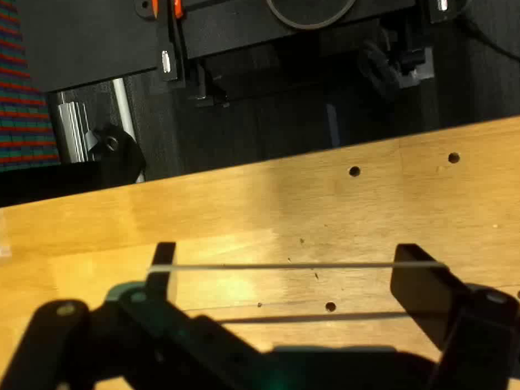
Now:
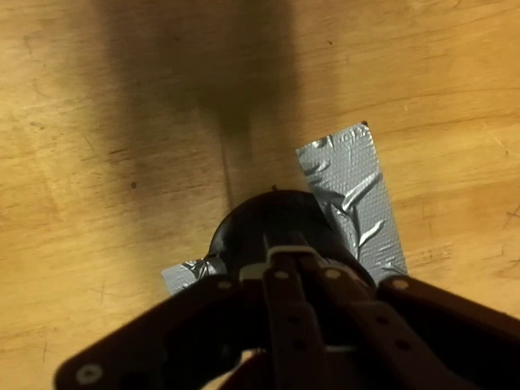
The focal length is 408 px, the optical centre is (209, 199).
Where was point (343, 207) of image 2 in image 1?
out of view
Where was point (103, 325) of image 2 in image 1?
out of view
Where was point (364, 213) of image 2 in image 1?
out of view
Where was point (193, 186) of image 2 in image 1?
out of view
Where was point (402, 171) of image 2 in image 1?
out of view
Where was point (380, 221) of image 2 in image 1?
out of view
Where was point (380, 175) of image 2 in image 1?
out of view
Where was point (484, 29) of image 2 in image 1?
out of view
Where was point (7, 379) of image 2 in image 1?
out of view
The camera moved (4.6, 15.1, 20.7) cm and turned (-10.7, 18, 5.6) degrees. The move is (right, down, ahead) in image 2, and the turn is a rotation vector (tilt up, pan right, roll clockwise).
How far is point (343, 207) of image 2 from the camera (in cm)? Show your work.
Match in image 1: out of view, so can't triangulate
Depth by eye: about 27.2 cm
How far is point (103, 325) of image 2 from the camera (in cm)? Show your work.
Match in image 1: out of view, so can't triangulate
Depth by eye: about 29.9 cm
